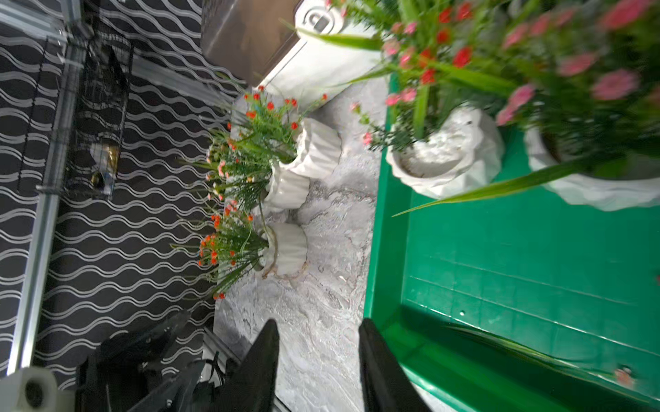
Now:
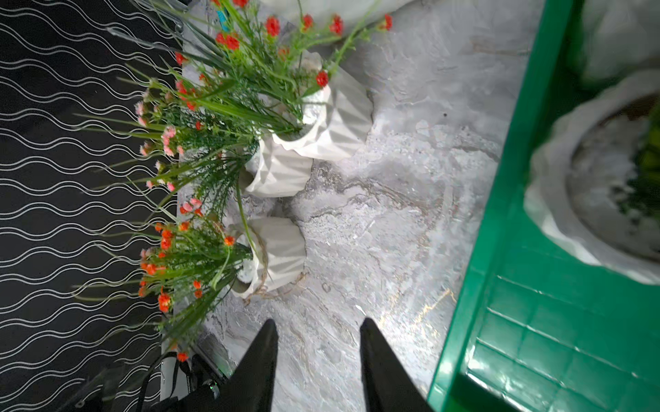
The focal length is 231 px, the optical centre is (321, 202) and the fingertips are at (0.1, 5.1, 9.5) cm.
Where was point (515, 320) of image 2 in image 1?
[428, 256]
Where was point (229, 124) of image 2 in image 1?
[254, 158]
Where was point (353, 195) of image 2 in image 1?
[334, 198]
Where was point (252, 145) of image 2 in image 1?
[268, 172]
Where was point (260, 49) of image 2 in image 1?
[266, 117]
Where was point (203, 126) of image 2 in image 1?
[240, 160]
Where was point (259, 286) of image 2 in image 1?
[272, 263]
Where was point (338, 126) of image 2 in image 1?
[314, 152]
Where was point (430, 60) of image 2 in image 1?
[367, 110]
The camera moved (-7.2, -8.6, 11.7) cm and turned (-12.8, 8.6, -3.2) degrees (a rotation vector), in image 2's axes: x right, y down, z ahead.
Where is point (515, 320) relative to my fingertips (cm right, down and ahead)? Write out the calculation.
Same point in image 1: (428, 256)
Lens distortion: small
With the camera's turn undone = (428, 256) rotated by (12.8, -8.6, 3.2) degrees = (384, 206)
Disparity in x = 384 − 515 = -131 px
Pixels from centre = 384 − 321 = 63 px
Depth = (focal length × move right − pixels from centre × move ahead) ÷ disparity = (231 × (-7.2) − 63 × 11.7) ÷ (-131) = (-1663.2 − 737.1) ÷ (-131) = -2400.3 ÷ (-131) = 18.3 cm
Right of the camera ≈ 15.5 cm
Down from the camera ≈ 8.8 cm
From the fingertips = (right, down, depth) − fingertips = (15.5, 8.8, 18.3) − (0.1, 5.1, 9.5) = (15.4, 3.7, 8.8) cm
Between the fingers? no
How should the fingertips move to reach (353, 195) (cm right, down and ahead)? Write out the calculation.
Same point in image 1: (334, 198)
Lens distortion: small
With the camera's turn undone = (334, 198) rotated by (12.8, -8.6, 3.2) degrees = (301, 145)
Disparity in x = 301 − 353 = -52 px
Pixels from centre = 301 − 321 = -20 px
Depth = (focal length × move right − pixels from centre × move ahead) ÷ disparity = (231 × (-7.2) − (-20) × 11.7) ÷ (-52) = (-1663.2 − (-234)) ÷ (-52) = -1429.2 ÷ (-52) = 27.5 cm
Right of the camera = (x − centre x) × depth ÷ focal length = (353 − 321) × 27.5 ÷ 231 = 3.8 cm
Down from the camera = (y − centre y) × depth ÷ focal length = (195 − 202) × 27.5 ÷ 231 = -0.8 cm
From the fingertips = (right, down, depth) − fingertips = (3.8, -0.8, 27.5) − (0.1, 5.1, 9.5) = (3.7, -5.9, 18.0) cm
Between the fingers? no
